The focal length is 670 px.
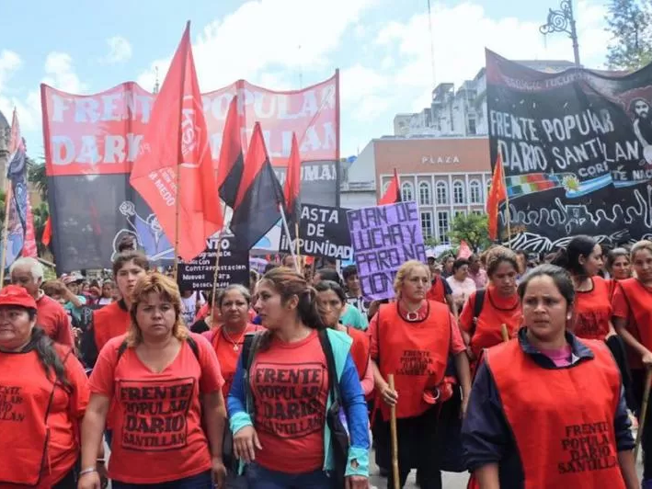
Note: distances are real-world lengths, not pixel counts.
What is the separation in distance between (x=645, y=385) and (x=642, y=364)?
181 mm

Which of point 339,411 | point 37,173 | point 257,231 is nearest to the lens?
point 339,411

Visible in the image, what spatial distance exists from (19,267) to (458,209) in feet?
232

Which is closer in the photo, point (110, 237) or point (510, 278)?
point (510, 278)

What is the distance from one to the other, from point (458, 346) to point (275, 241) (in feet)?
26.1

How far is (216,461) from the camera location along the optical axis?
3351mm

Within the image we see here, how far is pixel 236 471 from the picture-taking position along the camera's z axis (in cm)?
335

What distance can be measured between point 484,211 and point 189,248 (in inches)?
2573

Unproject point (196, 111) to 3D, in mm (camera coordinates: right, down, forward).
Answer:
(-1411, -1449, 7381)

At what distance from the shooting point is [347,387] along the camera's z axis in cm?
329

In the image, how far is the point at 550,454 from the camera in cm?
239

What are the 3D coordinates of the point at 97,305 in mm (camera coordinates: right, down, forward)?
(-4081, 1096, 12212)

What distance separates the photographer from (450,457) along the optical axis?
463 centimetres

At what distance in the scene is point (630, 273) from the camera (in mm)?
5531

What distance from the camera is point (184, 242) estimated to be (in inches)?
278

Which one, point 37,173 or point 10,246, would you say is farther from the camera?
point 37,173

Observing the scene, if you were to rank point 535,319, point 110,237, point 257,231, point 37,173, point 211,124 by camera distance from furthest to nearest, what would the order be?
1. point 37,173
2. point 211,124
3. point 110,237
4. point 257,231
5. point 535,319

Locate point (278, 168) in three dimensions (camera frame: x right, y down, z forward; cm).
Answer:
(-89, -142, 1264)

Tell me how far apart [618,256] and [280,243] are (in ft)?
22.2

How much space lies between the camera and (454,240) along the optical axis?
5500 cm

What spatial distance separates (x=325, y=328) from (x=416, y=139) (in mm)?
70376

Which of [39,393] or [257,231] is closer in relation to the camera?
[39,393]

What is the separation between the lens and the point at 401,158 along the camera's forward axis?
237 feet
